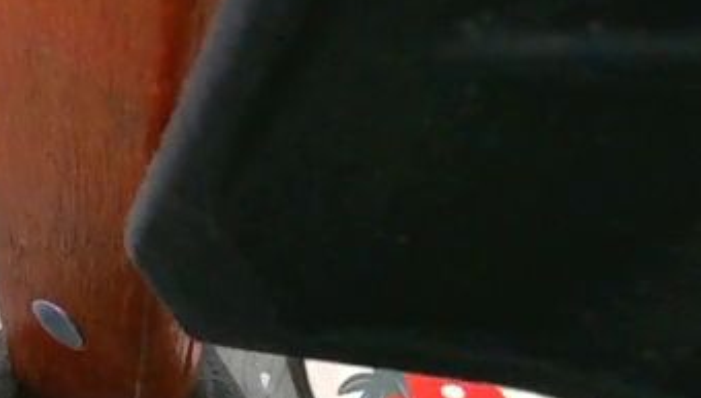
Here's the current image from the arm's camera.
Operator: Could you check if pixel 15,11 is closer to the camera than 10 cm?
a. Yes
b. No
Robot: a
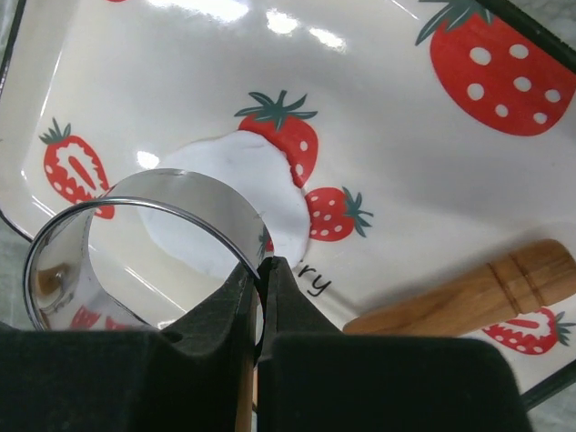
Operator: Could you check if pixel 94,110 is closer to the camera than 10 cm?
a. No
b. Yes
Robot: a
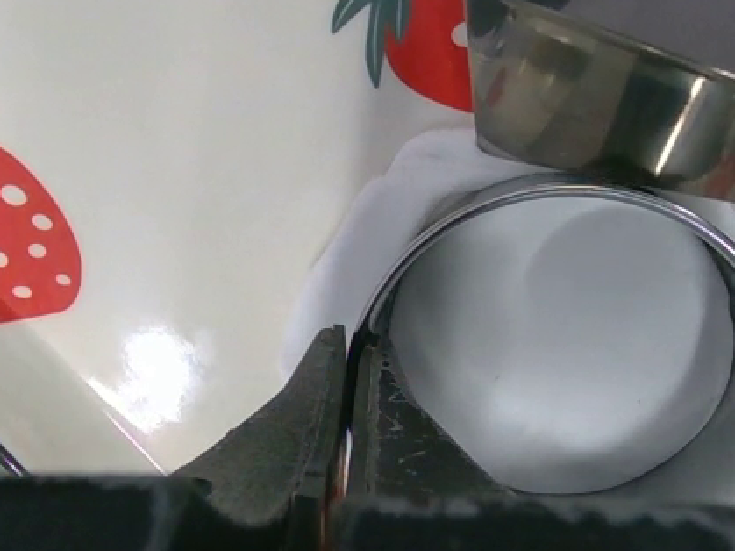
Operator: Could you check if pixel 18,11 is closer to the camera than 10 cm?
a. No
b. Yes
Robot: a
